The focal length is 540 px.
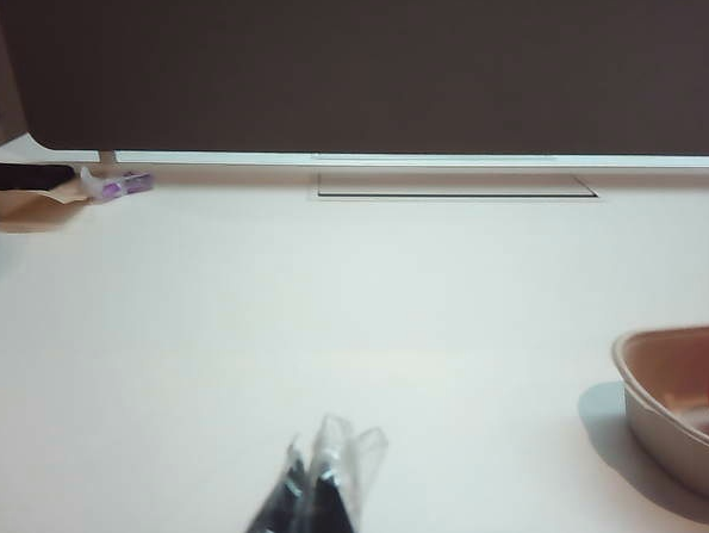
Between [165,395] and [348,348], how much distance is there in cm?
13.2

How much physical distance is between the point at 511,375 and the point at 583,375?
2.01 inches

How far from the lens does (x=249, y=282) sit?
0.50 meters

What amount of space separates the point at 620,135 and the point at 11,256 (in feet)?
2.65

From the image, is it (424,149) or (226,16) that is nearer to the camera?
(226,16)

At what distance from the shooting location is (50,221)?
0.62 m

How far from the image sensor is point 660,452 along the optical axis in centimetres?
29.8

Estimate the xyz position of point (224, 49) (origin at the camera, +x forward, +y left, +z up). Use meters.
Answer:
(0.735, 0.175, 0.293)

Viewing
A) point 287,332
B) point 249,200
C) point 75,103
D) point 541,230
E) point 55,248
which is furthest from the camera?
point 75,103

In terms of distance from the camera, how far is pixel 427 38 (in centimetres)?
73.4

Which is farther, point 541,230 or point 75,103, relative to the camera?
point 75,103

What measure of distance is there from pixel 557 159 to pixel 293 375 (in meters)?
0.64

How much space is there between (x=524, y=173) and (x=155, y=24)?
55.4cm

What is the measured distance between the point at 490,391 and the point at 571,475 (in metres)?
0.08

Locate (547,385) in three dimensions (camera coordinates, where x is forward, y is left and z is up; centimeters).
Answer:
(37.4, -13.3, -8.2)

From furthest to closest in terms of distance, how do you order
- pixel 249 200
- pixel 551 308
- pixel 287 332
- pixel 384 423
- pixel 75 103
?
1. pixel 75 103
2. pixel 249 200
3. pixel 551 308
4. pixel 287 332
5. pixel 384 423

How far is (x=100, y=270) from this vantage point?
51.7cm

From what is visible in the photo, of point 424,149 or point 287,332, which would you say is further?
point 424,149

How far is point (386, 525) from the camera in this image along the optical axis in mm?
274

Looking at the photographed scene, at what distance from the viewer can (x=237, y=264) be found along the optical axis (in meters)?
0.53

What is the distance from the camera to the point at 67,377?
37.6 centimetres

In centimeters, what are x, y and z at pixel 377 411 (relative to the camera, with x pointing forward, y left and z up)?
(34.8, -1.5, -9.4)

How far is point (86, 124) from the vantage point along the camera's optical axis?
0.79m
